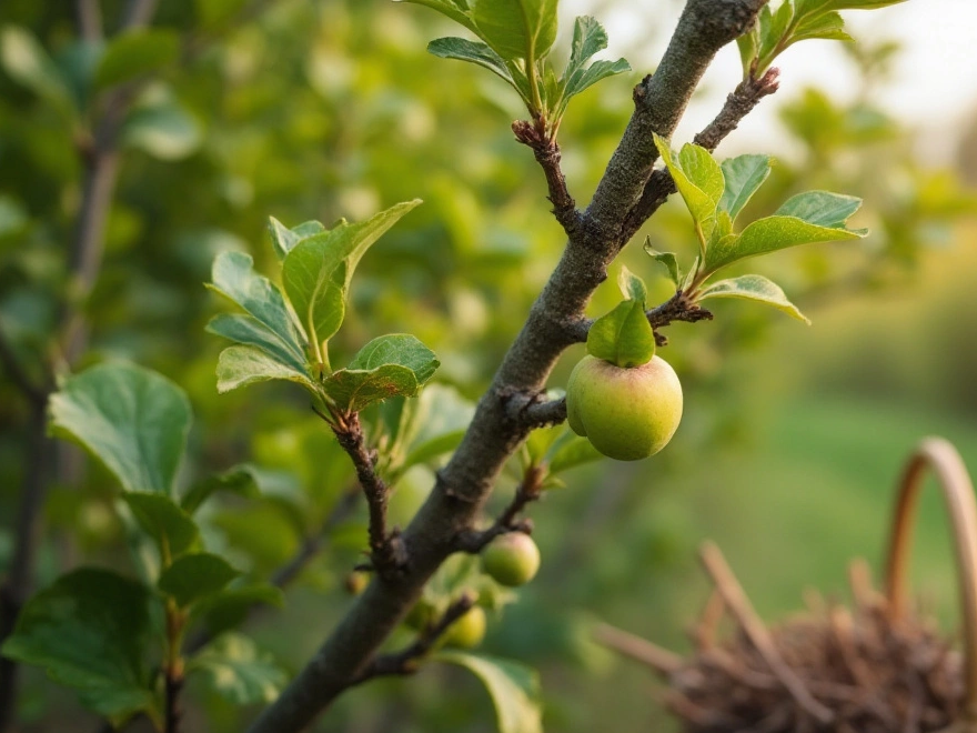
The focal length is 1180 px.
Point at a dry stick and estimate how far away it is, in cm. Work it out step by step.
Position in the image: (757, 631)
Edge pixels: (701, 546), (822, 723)
Span in pixels = sqrt((822 - 701)**2 + (723 - 546)**2) = 214 px
Actual span ~ 15.7 cm
Depth = focal length * actual span / span in pixels = 1180 * 15.7 / 214 = 86.6 cm
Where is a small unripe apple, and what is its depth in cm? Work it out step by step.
Position in the image: (624, 405)
Edge pixels: (567, 398), (681, 415)
Span in pixels = sqrt((681 - 567)**2 + (415 - 398)**2) = 115 px
Actual span ~ 4.3 cm
Depth = focal length * actual span / span in pixels = 1180 * 4.3 / 115 = 44.1 cm
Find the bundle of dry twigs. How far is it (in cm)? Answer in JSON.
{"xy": [842, 672], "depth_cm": 86.7}
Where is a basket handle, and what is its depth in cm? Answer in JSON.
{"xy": [974, 606], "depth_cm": 74.9}
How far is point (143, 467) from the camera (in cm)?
58.6
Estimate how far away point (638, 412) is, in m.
0.436
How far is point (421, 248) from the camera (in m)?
0.915
